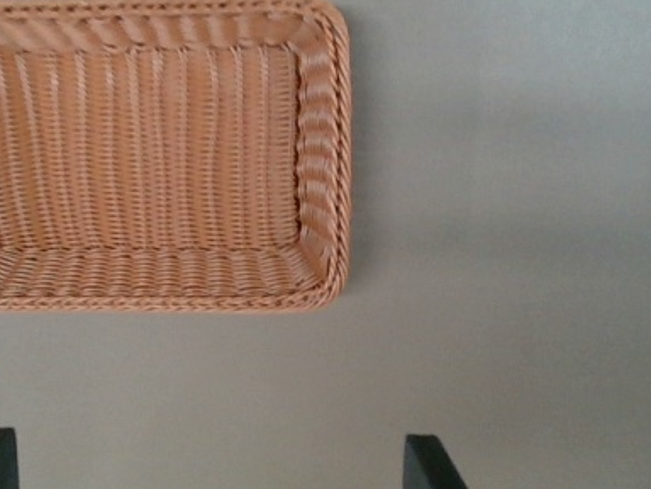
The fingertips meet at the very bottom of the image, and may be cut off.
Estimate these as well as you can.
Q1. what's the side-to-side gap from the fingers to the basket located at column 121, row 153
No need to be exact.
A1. left 4 in

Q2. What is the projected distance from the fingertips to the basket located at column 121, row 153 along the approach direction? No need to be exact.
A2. 16 in

